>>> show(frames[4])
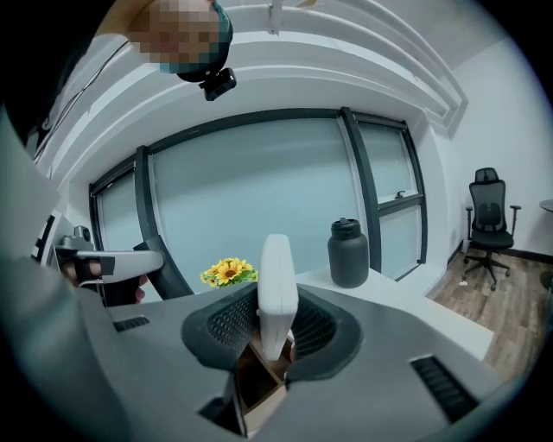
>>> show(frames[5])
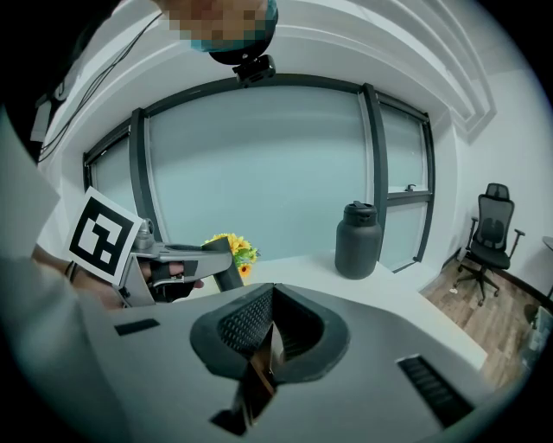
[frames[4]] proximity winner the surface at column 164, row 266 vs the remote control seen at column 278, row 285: the remote control seen at column 278, row 285
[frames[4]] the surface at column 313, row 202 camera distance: 90.1cm
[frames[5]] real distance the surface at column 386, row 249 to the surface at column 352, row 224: 106.7cm
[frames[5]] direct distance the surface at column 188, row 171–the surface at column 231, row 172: 29.2cm
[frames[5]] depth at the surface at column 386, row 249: 96.5cm
